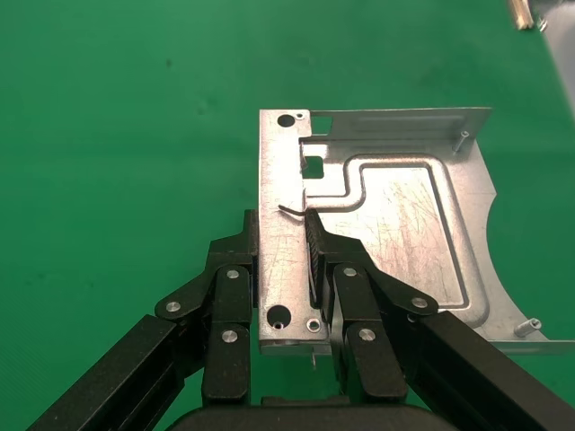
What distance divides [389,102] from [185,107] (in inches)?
5.43

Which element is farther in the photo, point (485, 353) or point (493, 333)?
point (493, 333)

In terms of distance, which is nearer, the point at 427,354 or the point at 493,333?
the point at 427,354

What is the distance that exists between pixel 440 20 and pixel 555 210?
16.6 centimetres

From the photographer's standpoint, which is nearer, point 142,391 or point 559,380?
point 142,391

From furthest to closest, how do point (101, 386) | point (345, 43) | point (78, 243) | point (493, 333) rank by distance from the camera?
point (345, 43)
point (78, 243)
point (493, 333)
point (101, 386)

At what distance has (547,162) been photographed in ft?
0.935

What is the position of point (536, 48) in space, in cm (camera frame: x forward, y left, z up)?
(32.2, -19.6, 13.2)

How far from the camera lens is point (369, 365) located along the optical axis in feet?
0.256

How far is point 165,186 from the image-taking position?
22.3cm

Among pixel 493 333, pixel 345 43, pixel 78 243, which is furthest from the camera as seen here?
pixel 345 43

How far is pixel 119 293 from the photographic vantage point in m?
0.198

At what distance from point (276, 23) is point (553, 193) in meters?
0.224

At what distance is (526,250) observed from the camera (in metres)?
0.255

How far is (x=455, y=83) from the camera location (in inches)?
11.53

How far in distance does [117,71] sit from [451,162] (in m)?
0.201

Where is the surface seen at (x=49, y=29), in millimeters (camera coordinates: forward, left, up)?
(237, 150, 118)

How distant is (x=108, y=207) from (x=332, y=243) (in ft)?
0.468

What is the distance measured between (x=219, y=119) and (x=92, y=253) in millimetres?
110

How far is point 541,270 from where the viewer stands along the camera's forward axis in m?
0.252

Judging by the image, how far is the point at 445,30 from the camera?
0.311 meters

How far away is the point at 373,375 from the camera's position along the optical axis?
0.247ft

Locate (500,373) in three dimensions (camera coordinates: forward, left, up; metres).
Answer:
(0.078, -0.041, -0.031)
